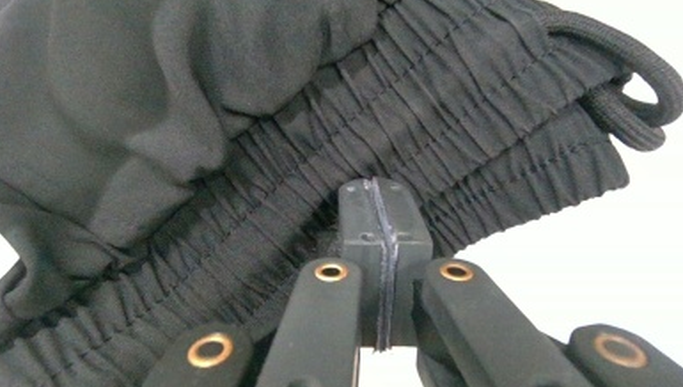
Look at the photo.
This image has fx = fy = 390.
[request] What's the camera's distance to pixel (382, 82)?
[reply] It's about 0.096 metres away.
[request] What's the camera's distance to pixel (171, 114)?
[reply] It's about 0.091 metres away.
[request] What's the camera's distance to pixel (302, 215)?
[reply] It's about 0.100 metres away.
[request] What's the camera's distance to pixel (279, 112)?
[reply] It's about 0.098 metres away.
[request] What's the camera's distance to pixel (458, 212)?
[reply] It's about 0.101 metres away.
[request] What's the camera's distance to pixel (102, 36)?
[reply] It's about 0.087 metres away.
